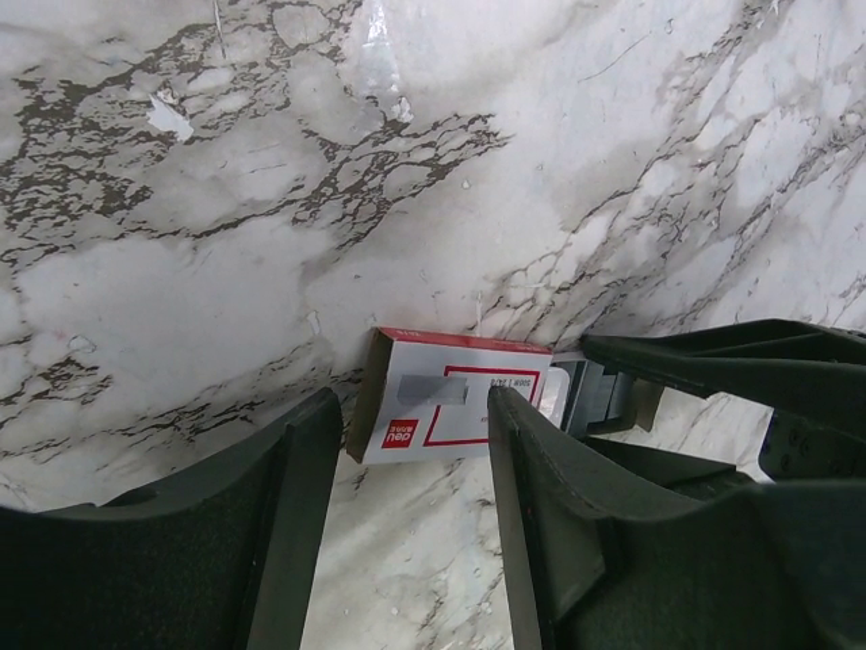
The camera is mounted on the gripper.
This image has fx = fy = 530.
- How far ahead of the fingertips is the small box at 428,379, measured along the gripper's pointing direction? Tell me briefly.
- Still 0.7 centimeters.
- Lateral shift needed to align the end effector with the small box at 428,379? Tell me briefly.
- From here, 0.4 centimeters right.
